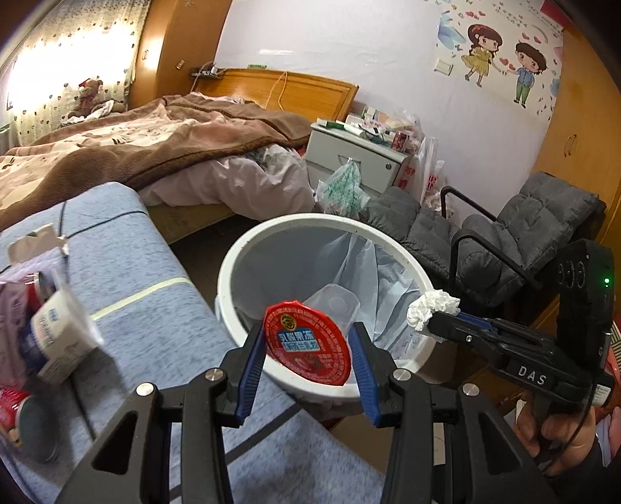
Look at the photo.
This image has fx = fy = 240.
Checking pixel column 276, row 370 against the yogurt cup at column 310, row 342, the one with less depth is the yogurt cup at column 310, row 342.
